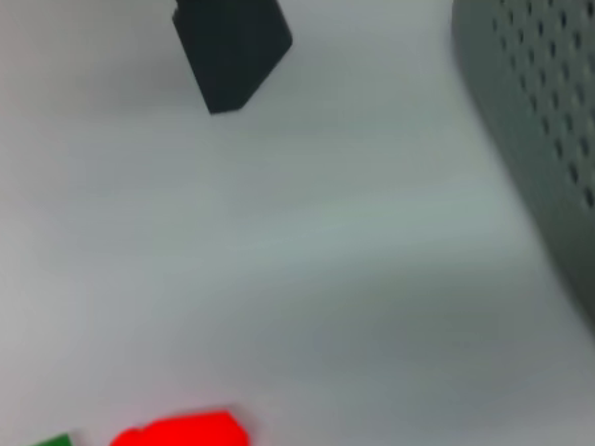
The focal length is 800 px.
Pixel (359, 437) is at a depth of 21.6 centimetres.
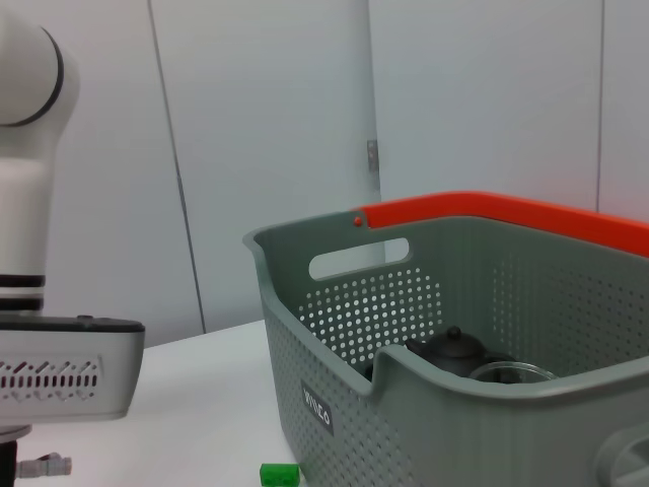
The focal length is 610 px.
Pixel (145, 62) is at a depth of 71.0 centimetres.
